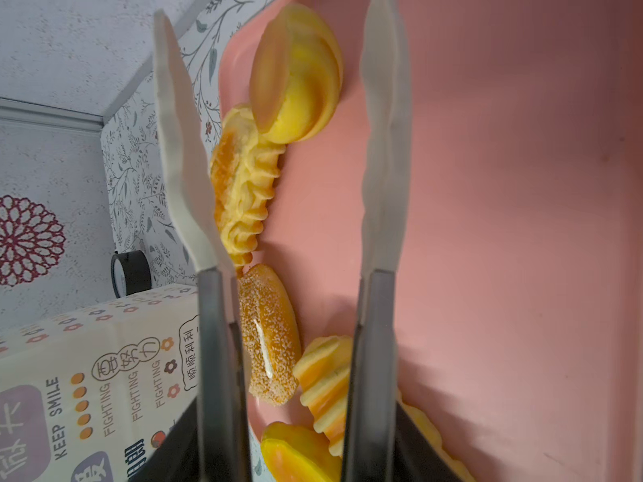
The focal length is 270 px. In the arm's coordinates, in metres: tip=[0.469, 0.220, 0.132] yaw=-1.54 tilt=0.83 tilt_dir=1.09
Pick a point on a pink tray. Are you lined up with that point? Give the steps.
Pink tray: pixel (524, 276)
Going straight down, the gripper lands at: (409, 304)
Offset right in the picture ≈ 0.056 m
Offset up in the picture ≈ 0.027 m
Picture right, in the arm's axes = (cos(yaw), sin(yaw)) = (cos(-1.54), sin(-1.54)) = (0.031, -1.000)
Picture up, in the arm's axes = (-sin(yaw), cos(yaw)) = (1.000, 0.031)
Move = offset right · picture right + offset up · picture up = 0.056 · (0.031, -1.000) + 0.027 · (1.000, 0.031) = (0.029, -0.055) m
Target = tip + move = (0.469, 0.220) + (0.029, -0.055) = (0.498, 0.165) m
Distance to move = √(0.029² + (-0.055)²) = 0.062 m
Lined up (within 0.02 m)? 0.062 ≥ 0.02, so no
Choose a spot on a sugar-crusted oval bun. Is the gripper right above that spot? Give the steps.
Sugar-crusted oval bun: pixel (270, 330)
Going straight down, the gripper lands at: (409, 304)
Offset right in the picture ≈ -0.090 m
Offset up in the picture ≈ -0.030 m
Picture right, in the arm's axes = (cos(yaw), sin(yaw)) = (cos(-1.54), sin(-1.54)) = (0.031, -1.000)
Picture up, in the arm's axes = (-sin(yaw), cos(yaw)) = (1.000, 0.031)
Move = offset right · picture right + offset up · picture up = -0.090 · (0.031, -1.000) + (-0.030) · (1.000, 0.031) = (-0.033, 0.089) m
Target = tip + move = (0.469, 0.220) + (-0.033, 0.089) = (0.436, 0.309) m
Distance to move = √((-0.033)² + 0.089²) = 0.095 m
Lined up (within 0.02 m)? 0.095 ≥ 0.02, so no
